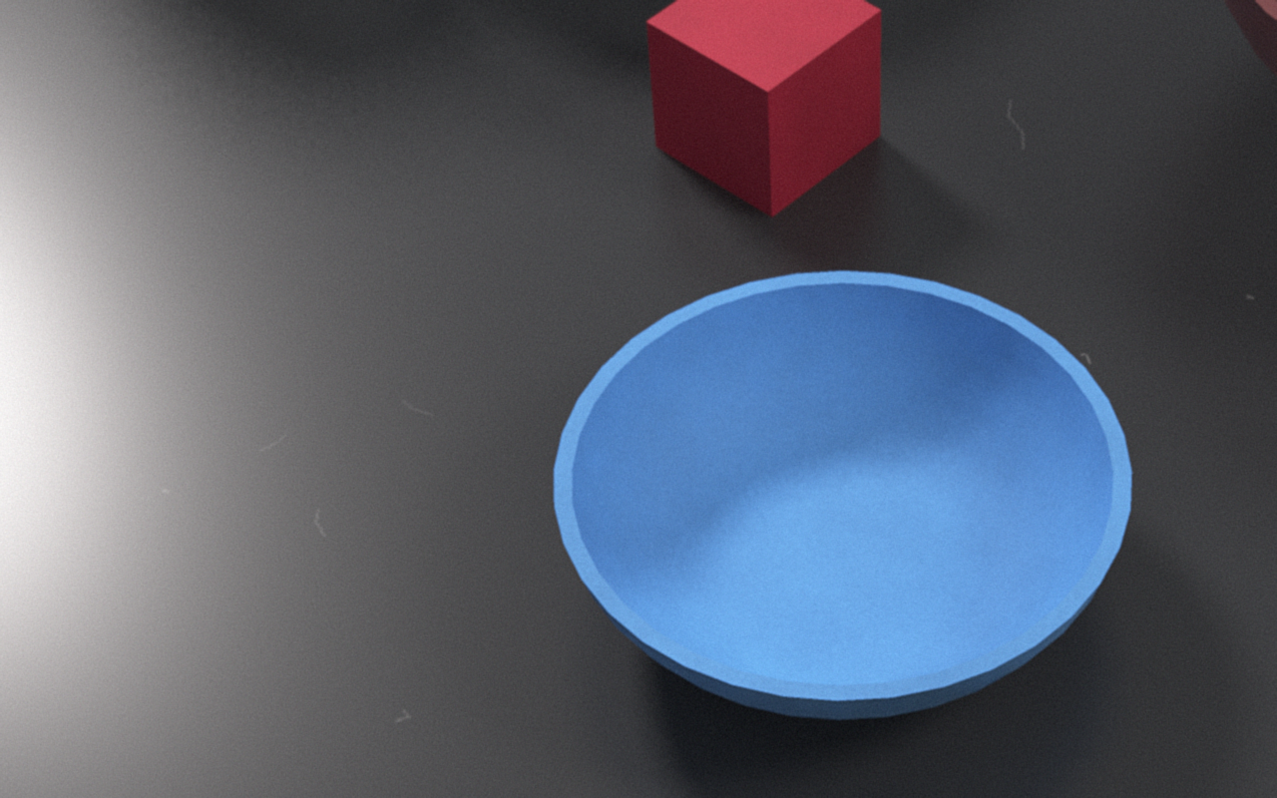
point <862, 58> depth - 55 cm
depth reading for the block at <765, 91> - 53 cm
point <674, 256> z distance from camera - 54 cm
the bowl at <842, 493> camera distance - 49 cm
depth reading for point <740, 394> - 50 cm
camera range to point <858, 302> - 50 cm
